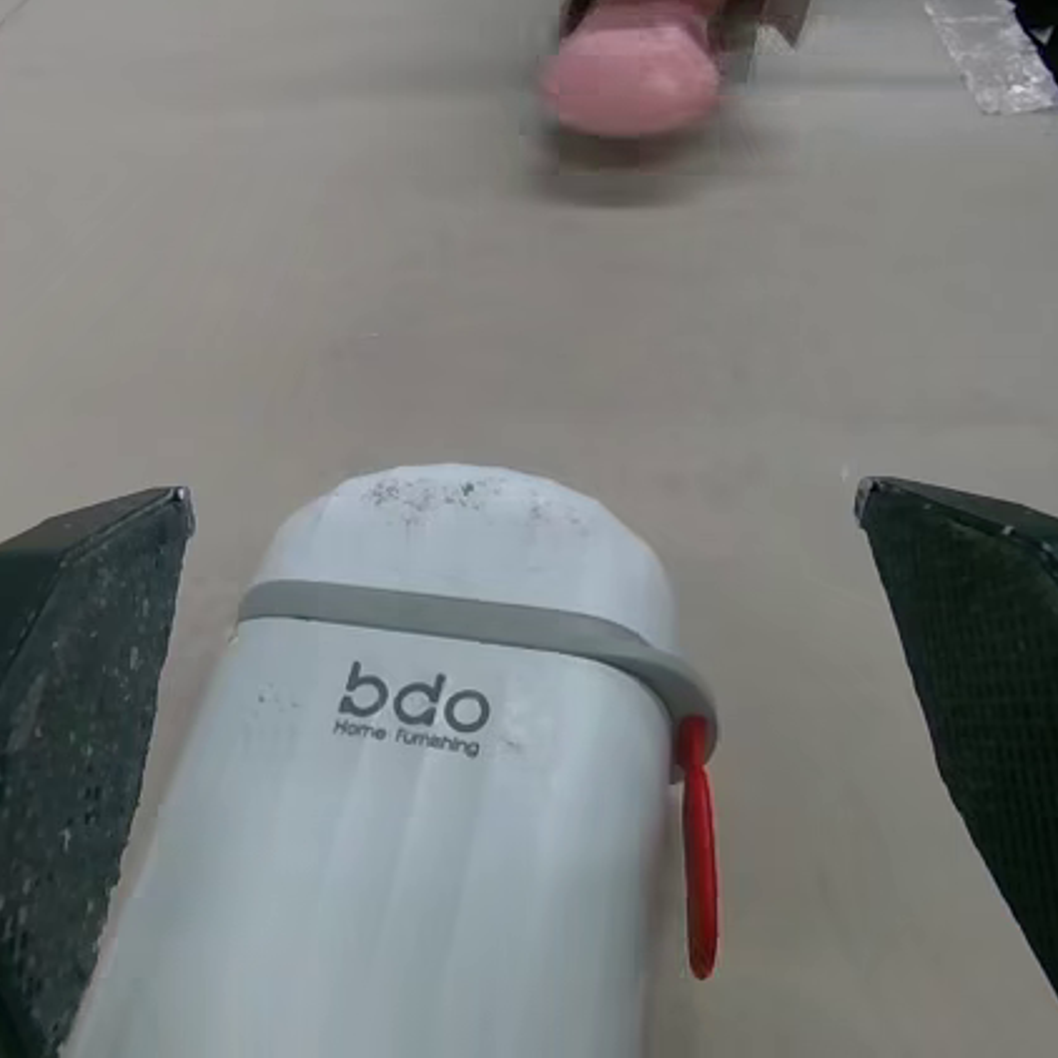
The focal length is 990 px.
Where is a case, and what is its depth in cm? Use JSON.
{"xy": [417, 808], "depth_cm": 11.3}
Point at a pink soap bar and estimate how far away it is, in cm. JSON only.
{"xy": [630, 66], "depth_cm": 27.1}
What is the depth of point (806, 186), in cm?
27.2
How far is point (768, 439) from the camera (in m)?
0.206
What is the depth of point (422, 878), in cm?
10.8
